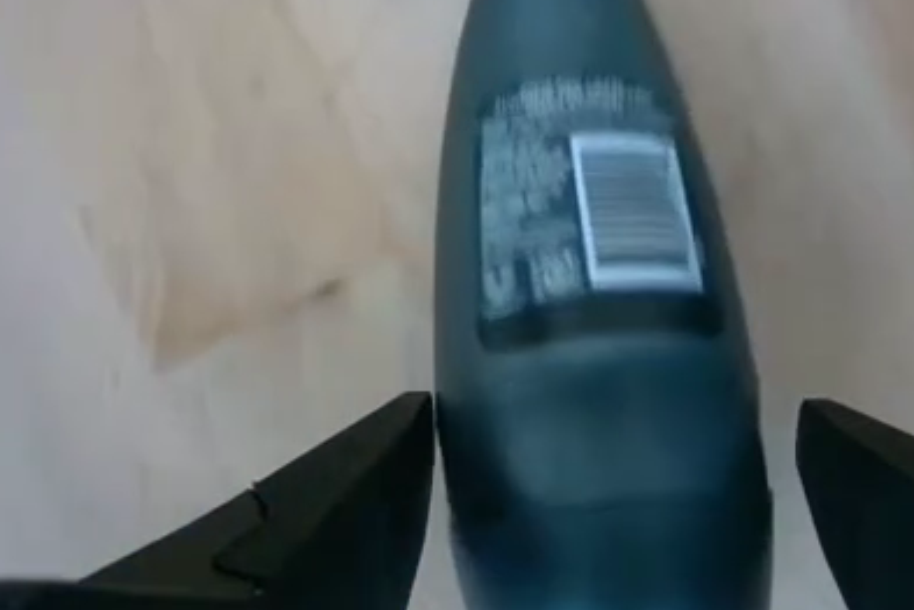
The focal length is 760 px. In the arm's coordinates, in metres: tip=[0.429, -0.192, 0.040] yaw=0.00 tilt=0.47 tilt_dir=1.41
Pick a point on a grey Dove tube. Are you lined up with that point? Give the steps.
Grey Dove tube: at (608, 494)
Spot straight below the gripper: (619, 427)
Offset right in the image ~ -0.005 m
Offset up in the image ~ -0.006 m
Image right, in the arm's axes = (cos(yaw), sin(yaw)) = (cos(0.00), sin(0.00)) = (1.000, 0.000)
Image up, in the arm's axes = (-sin(yaw), cos(yaw)) = (0.000, 1.000)
Move = offset right * image right + offset up * image up = -0.005 * (1.000, 0.000) + (-0.006) * (0.000, 1.000) = (-0.005, -0.006) m
New position = tip + move = (0.429, -0.192) + (-0.005, -0.006) = (0.424, -0.198) m
Distance to move = sqrt((-0.005)**2 + (-0.006)**2) = 0.008 m
Lined up (within 0.02 m)? 0.008 < 0.02, so yes
